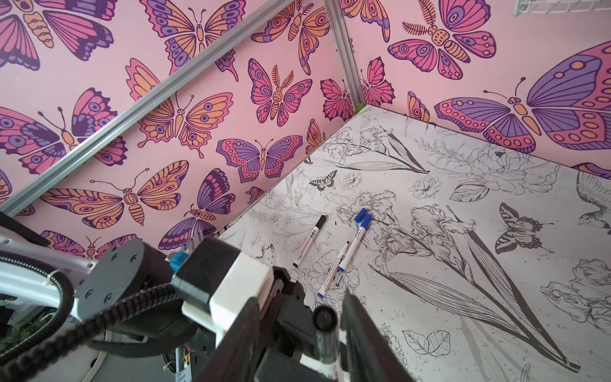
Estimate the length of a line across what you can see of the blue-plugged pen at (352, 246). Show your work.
Physical span ~ 14.0 cm
Opposite edges: (340, 272), (370, 213)
Span in pixels = sqrt((370 - 340)**2 + (272 - 213)**2) = 66 px
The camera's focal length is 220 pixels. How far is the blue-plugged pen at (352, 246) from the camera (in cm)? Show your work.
Distance = focal length * physical span / span in pixels = 220 * 14.0 / 66 = 46.7 cm
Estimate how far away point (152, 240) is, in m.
0.694
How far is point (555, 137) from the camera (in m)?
0.392
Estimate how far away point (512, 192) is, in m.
0.403
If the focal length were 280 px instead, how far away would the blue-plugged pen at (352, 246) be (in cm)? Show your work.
Distance = focal length * physical span / span in pixels = 280 * 14.0 / 66 = 59.4 cm
